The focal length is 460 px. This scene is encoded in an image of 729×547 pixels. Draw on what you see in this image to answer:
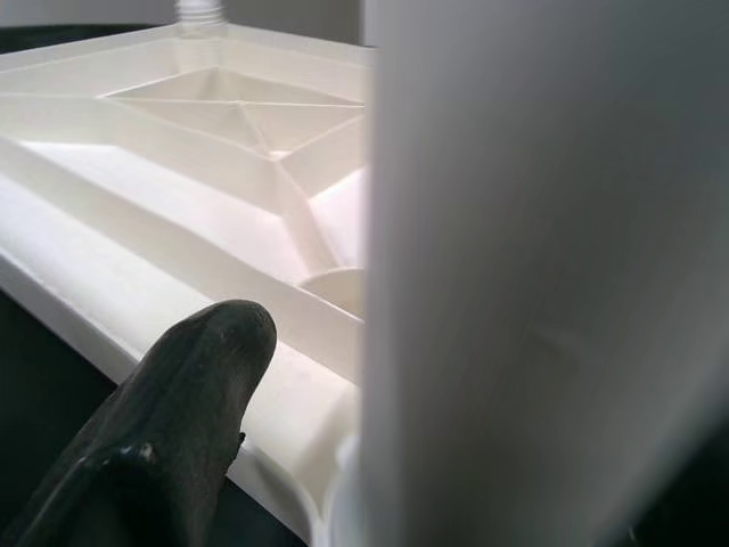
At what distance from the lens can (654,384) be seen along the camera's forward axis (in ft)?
0.343

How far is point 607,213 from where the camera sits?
0.360 ft

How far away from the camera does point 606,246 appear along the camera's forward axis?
102mm

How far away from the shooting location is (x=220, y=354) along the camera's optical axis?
75 mm

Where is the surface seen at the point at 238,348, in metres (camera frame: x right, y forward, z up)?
(-0.022, 0.081, -0.014)

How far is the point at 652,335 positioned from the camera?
0.332 feet

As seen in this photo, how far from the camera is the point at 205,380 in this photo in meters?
0.069

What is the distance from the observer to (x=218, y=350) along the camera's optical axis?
0.245ft

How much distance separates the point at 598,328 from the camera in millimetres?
97

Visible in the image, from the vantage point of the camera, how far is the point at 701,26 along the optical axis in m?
0.125

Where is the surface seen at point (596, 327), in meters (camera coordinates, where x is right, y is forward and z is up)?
(0.049, 0.097, -0.013)

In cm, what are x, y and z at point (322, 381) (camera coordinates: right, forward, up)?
(-1.2, 12.9, -3.2)
